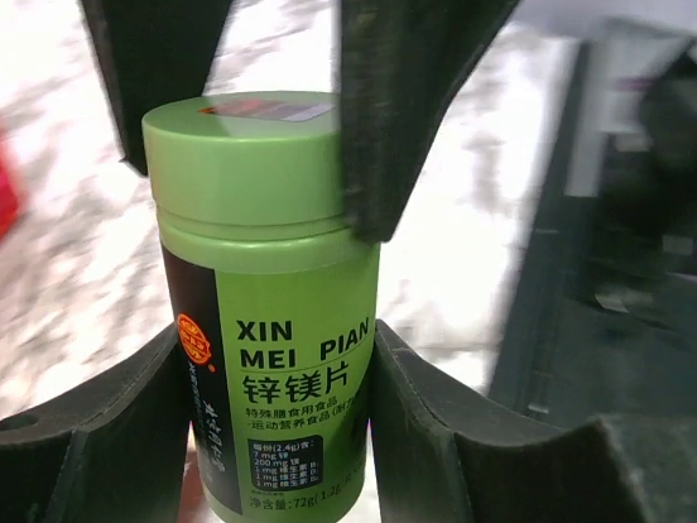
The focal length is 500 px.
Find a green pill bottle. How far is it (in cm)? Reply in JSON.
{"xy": [270, 277], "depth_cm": 9.1}
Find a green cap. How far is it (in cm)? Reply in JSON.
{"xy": [243, 163], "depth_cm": 8.2}
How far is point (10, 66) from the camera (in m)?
0.495
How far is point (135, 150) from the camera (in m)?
0.111
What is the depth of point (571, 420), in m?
0.327
